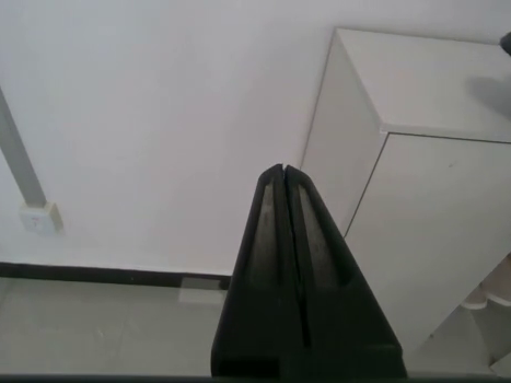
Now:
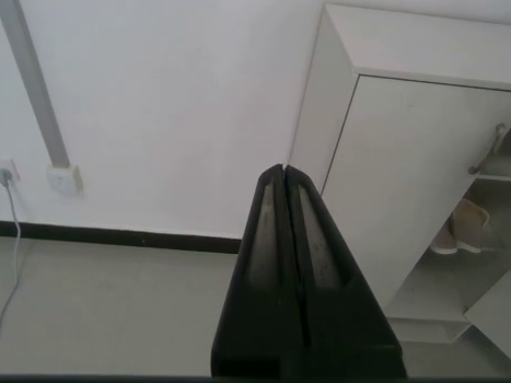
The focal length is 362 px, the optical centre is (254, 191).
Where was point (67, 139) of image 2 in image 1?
[41, 176]
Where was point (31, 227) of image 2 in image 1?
[5, 266]
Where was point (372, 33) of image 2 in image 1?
[397, 69]
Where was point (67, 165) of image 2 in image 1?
[43, 204]
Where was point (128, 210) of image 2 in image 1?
[114, 249]
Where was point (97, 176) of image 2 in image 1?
[78, 215]
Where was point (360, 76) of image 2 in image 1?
[390, 134]
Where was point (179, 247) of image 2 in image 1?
[172, 285]
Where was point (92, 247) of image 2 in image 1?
[76, 287]
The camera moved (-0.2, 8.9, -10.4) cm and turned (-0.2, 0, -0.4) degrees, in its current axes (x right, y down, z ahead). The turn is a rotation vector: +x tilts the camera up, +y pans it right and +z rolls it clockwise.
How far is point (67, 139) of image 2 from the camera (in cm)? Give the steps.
Same point in image 1: (41, 176)
Lens distortion: small
Corrected for the turn = (41, 176) rotated by (0.2, 0, 0.4) degrees = (41, 173)
Shift in y = 173 − 139 = 34 px
Pixels from centre = 173 − 191 = -18 px
Depth = (focal length × move down − pixels from centre × move ahead) ÷ shift = (362 × 8.9 − (-18) × (-10.4)) ÷ 34 = (3221.8 − 187.2) ÷ 34 = 3034.6 ÷ 34 = 89.3 cm
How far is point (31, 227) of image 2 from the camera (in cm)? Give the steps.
Same point in image 1: (5, 266)
Lens distortion: small
Corrected for the turn = (5, 266) rotated by (0.2, 0, 0.4) degrees = (5, 263)
Shift in y = 263 − 227 = 36 px
Pixels from centre = 263 − 191 = 72 px
Depth = (focal length × move down − pixels from centre × move ahead) ÷ shift = (362 × 8.9 − 72 × (-10.4)) ÷ 36 = (3221.8 − (-748.8)) ÷ 36 = 3970.6 ÷ 36 = 110.3 cm
